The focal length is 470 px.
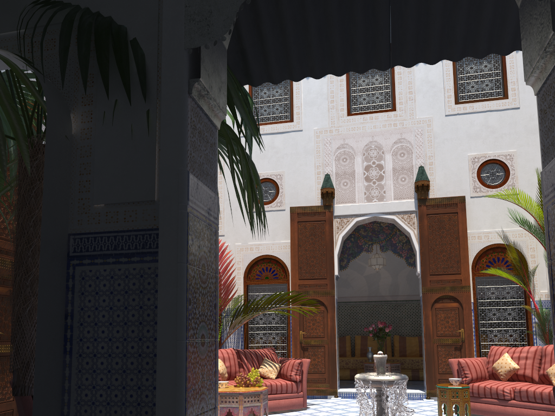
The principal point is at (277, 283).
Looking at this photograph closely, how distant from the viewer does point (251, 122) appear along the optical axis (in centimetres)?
226

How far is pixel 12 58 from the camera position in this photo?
1887mm

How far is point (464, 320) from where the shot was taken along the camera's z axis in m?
5.78

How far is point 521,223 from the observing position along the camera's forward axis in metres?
4.89

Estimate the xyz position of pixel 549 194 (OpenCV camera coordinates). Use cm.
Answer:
(82, -27, 144)

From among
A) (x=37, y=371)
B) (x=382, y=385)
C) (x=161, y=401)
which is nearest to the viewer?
(x=161, y=401)

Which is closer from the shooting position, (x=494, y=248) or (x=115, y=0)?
(x=115, y=0)

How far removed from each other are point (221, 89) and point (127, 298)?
2.73ft

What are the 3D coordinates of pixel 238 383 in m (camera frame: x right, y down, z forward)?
(-0.37, 0.95, 4.47)

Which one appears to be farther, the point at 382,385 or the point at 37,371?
the point at 382,385

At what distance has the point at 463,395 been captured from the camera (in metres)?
4.35

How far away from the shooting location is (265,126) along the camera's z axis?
21.9 ft

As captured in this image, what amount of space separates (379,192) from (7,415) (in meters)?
4.83

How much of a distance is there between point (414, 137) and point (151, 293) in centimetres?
538

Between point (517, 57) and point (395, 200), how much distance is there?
2.37 meters

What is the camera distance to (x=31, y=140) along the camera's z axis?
235 cm

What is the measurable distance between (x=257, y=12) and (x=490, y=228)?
4.62 metres

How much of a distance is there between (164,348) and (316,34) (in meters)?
1.72

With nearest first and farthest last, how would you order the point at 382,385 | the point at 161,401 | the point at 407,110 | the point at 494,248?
the point at 161,401 < the point at 382,385 < the point at 494,248 < the point at 407,110

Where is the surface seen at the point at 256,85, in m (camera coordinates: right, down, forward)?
(-0.11, -1.05, 2.52)

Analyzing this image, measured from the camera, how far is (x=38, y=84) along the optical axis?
8.04ft

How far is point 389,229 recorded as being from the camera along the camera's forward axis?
643 centimetres

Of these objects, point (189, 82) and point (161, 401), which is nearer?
point (161, 401)
